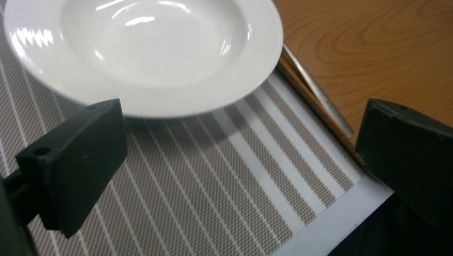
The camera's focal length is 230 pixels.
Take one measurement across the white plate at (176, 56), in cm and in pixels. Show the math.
True size ~ 17.7 cm
Opposite edges: (19, 58), (278, 58)
Size in the image = 278 - 19 = 259 px
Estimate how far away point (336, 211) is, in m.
0.171
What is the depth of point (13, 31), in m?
0.152
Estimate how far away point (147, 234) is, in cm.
14.0
